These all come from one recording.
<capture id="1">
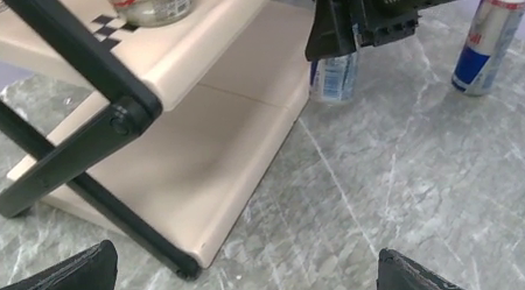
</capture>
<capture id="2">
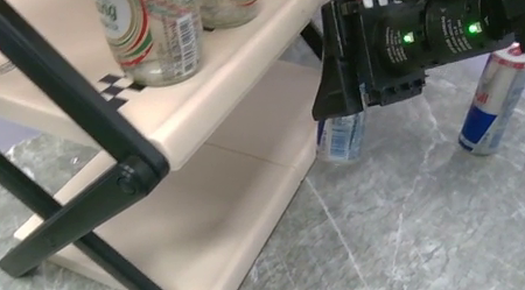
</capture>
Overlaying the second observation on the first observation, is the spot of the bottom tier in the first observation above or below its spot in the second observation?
Above.
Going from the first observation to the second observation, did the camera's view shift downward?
No.
